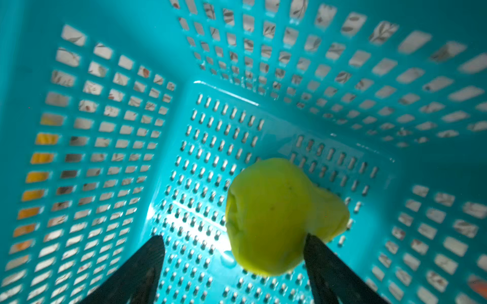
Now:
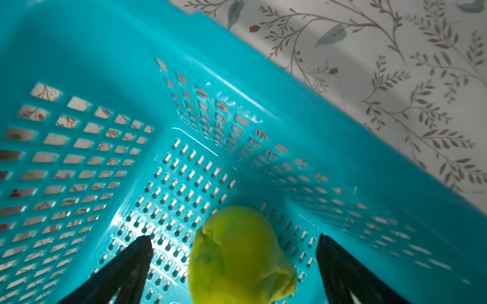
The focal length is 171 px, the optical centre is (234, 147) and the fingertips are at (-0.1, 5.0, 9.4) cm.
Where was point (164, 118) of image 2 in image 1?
[184, 74]
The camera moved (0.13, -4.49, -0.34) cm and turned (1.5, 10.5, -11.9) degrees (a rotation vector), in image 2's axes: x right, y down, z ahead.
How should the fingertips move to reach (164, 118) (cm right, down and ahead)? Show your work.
Match in image 1: (184, 74)
Lens distortion: small
Without the rotation = (184, 74) rotated by (-1.5, -10.5, 11.9) degrees = (166, 62)
Disparity in y = 62 - 118 = -56 px
Pixels from centre = 62 - 147 = -85 px
Depth = (focal length × move down - pixels from centre × move ahead) / disparity = (171 × (-4.49) - (-85) × (-0.34)) / (-56) = (-767.79 - 28.9) / (-56) = -796.69 / (-56) = 14.2 cm
Right of the camera ≈ -5.8 cm
Down from the camera ≈ -2.2 cm
From the fingertips = (right, down, depth) - fingertips = (-5.8, -2.2, 14.2) - (-0.1, 5.0, 9.4) = (-5.7, -7.2, 4.8) cm
Would the fingertips close on that exact spot? no
